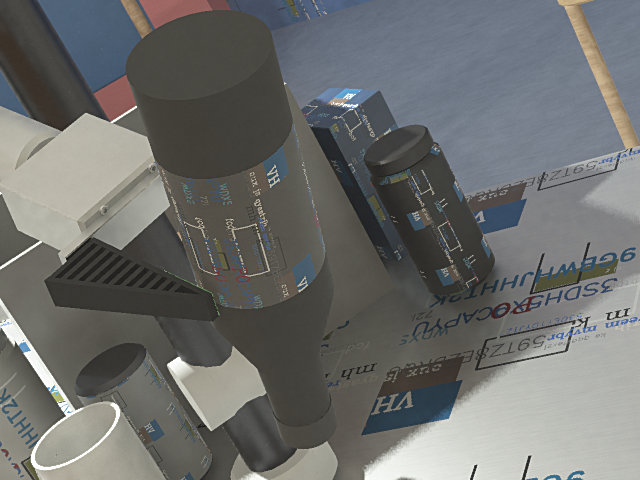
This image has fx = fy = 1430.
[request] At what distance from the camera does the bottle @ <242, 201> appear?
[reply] 0.58 m.
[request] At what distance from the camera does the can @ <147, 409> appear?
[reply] 1.14 m.
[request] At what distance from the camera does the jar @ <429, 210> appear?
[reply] 1.20 m.
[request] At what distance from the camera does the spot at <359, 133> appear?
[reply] 1.31 m.
